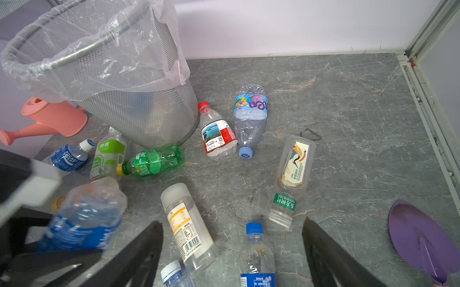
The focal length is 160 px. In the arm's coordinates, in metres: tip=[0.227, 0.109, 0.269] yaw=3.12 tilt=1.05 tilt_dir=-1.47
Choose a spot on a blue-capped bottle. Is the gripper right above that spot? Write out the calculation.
Blue-capped bottle: pixel (256, 251)
Where the gripper would land: (256, 245)
Error right in the picture ≈ -0.001 m
Error up in the picture ≈ -0.008 m
Picture right, in the arm's axes = (cos(yaw), sin(yaw)) = (cos(3.12), sin(3.12)) = (-1.000, 0.022)
Picture up, in the arm's axes = (-sin(yaw), cos(yaw)) = (-0.022, -1.000)
Move = error right · picture right + error up · picture up = -0.001 · (-1.000, 0.022) + (-0.008) · (-0.022, -1.000) = (0.001, 0.008) m
Goal = tip + move = (0.227, 0.109) + (0.001, 0.008) = (0.228, 0.117) m
Distance to move = √(0.001² + 0.008²) = 0.008 m
Lined up (within 0.02 m)? 0.008 < 0.02, so yes
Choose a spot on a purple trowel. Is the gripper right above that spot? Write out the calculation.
Purple trowel: pixel (420, 240)
Where the gripper would land: (256, 245)
Error right in the picture ≈ 0.260 m
Error up in the picture ≈ 0.008 m
Picture right, in the arm's axes = (cos(yaw), sin(yaw)) = (cos(3.12), sin(3.12)) = (-1.000, 0.022)
Picture up, in the arm's axes = (-sin(yaw), cos(yaw)) = (-0.022, -1.000)
Move = error right · picture right + error up · picture up = 0.260 · (-1.000, 0.022) + 0.008 · (-0.022, -1.000) = (-0.260, -0.002) m
Goal = tip + move = (0.227, 0.109) + (-0.260, -0.002) = (-0.033, 0.107) m
Distance to move = √((-0.260)² + (-0.002)²) = 0.260 m
Lined up (within 0.02 m)? 0.260 ≥ 0.02, so no
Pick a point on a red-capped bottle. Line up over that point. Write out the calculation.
Red-capped bottle: pixel (217, 134)
Where the gripper would land: (256, 245)
Error right in the picture ≈ -0.080 m
Error up in the picture ≈ 0.221 m
Picture right, in the arm's axes = (cos(yaw), sin(yaw)) = (cos(3.12), sin(3.12)) = (-1.000, 0.022)
Picture up, in the arm's axes = (-sin(yaw), cos(yaw)) = (-0.022, -1.000)
Move = error right · picture right + error up · picture up = -0.080 · (-1.000, 0.022) + 0.221 · (-0.022, -1.000) = (0.075, -0.223) m
Goal = tip + move = (0.227, 0.109) + (0.075, -0.223) = (0.302, -0.114) m
Distance to move = √(0.075² + (-0.223)²) = 0.235 m
Lined up before the move (within 0.02 m)? 0.235 ≥ 0.02, so no
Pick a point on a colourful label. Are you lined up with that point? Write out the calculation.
Colourful label: pixel (250, 116)
Where the gripper would land: (256, 245)
Error right in the picture ≈ 0.005 m (as if seen from straight overhead; perspective puts the point's pixel left of the landing spot)
Error up in the picture ≈ 0.254 m
Picture right, in the arm's axes = (cos(yaw), sin(yaw)) = (cos(3.12), sin(3.12)) = (-1.000, 0.022)
Picture up, in the arm's axes = (-sin(yaw), cos(yaw)) = (-0.022, -1.000)
Move = error right · picture right + error up · picture up = 0.005 · (-1.000, 0.022) + 0.254 · (-0.022, -1.000) = (-0.011, -0.254) m
Goal = tip + move = (0.227, 0.109) + (-0.011, -0.254) = (0.216, -0.145) m
Distance to move = √((-0.011)² + (-0.254)²) = 0.254 m
Lined up (within 0.02 m)? 0.254 ≥ 0.02, so no
